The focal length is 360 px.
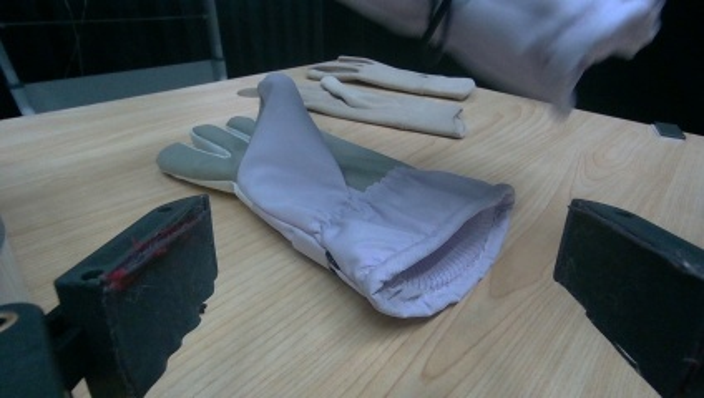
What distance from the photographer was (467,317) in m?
0.166

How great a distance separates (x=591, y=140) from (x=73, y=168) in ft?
1.529

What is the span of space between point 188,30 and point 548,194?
1.054 m

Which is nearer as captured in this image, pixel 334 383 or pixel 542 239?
pixel 334 383

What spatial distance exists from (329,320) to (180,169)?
170mm

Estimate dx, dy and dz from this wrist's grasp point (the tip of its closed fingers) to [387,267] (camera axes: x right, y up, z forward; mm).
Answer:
(4, -19, 26)

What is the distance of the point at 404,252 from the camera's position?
0.490ft

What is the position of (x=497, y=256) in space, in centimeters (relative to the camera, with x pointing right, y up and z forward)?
(8.2, -3.2, 20.3)

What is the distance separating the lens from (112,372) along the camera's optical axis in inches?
2.26

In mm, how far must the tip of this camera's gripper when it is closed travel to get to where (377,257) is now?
39

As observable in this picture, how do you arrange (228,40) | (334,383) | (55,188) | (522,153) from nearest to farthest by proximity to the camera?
(334,383), (55,188), (522,153), (228,40)

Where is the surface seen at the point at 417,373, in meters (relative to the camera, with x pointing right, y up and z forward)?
(0.026, -0.069, 0.141)

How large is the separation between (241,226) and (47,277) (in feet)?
0.322

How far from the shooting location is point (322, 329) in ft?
0.520

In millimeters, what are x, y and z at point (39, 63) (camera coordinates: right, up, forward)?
(-901, 390, 1029)

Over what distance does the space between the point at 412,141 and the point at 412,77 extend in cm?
21.1

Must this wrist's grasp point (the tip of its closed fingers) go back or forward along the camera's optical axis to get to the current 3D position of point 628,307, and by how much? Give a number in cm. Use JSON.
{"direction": "back", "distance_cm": 4.3}

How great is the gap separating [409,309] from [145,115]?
0.375 metres

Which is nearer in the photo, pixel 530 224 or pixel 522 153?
pixel 530 224

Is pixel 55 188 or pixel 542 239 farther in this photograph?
pixel 55 188

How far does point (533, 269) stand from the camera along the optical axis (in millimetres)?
195

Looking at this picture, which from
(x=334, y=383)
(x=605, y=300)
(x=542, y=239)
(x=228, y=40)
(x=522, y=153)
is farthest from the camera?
(x=228, y=40)

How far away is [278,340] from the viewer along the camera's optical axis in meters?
0.153

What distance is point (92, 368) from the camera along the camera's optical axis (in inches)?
2.26

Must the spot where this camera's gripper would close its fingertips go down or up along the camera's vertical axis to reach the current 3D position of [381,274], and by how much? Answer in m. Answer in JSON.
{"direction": "down", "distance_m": 0.021}

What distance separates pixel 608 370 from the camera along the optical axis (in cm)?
14.4

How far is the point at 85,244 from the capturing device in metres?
0.203
